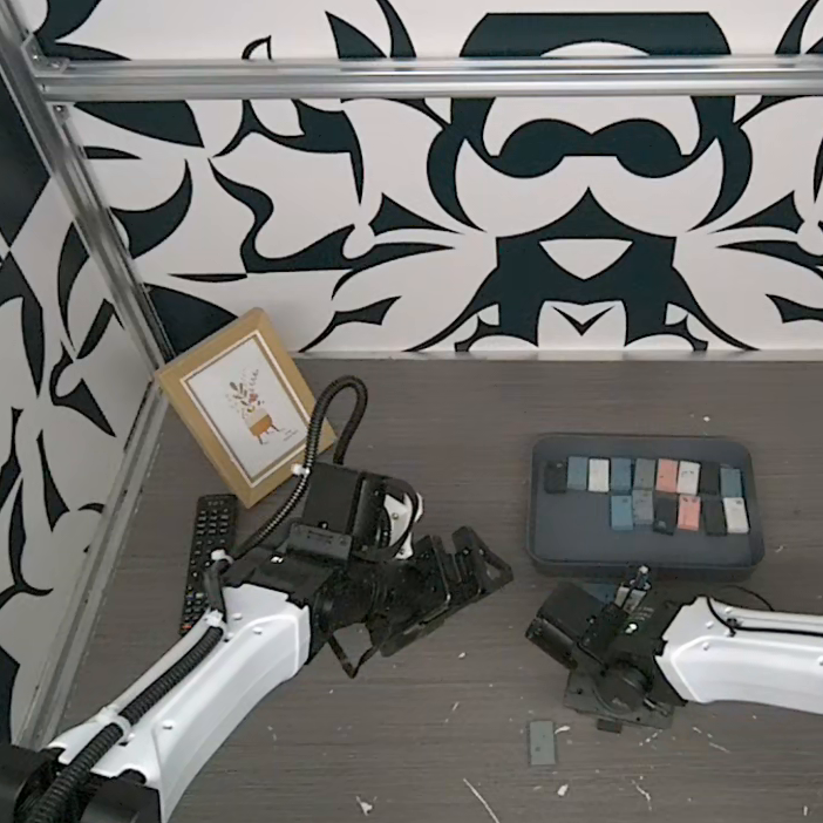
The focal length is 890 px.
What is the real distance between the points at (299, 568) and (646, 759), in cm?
42.2
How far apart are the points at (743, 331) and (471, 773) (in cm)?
70.7
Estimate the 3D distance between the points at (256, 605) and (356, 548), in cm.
12.8
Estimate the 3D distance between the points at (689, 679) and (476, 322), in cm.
70.9
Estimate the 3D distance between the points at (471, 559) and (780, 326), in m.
0.670
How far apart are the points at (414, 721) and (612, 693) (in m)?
0.302
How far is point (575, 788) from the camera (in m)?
0.865
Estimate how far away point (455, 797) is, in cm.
86.0
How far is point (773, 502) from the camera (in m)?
1.100
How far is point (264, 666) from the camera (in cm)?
55.9
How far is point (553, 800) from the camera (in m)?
0.862
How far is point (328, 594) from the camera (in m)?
0.620
